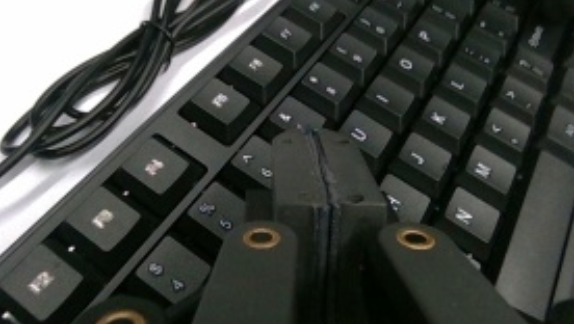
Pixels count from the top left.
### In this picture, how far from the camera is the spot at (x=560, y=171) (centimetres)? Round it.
The camera is 15 cm from the spot at (x=560, y=171).

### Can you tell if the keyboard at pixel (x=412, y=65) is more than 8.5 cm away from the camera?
yes

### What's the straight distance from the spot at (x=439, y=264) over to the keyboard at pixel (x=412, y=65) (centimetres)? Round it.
It comes to 11 cm.

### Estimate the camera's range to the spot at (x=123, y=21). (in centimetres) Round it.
The camera is 18 cm from the spot at (x=123, y=21).

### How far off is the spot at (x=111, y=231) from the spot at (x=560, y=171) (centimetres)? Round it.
It comes to 14 cm.

